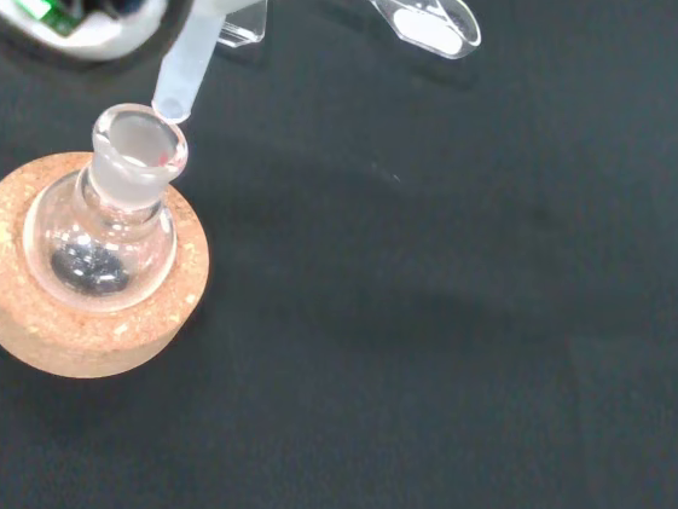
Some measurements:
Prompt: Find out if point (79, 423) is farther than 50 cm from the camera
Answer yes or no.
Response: No.

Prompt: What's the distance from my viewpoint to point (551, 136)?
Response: About 46.2 cm.

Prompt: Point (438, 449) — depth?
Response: About 31.9 cm.

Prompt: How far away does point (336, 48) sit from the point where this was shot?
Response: About 40.9 cm.

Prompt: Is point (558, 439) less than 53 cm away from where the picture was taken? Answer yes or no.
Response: Yes.

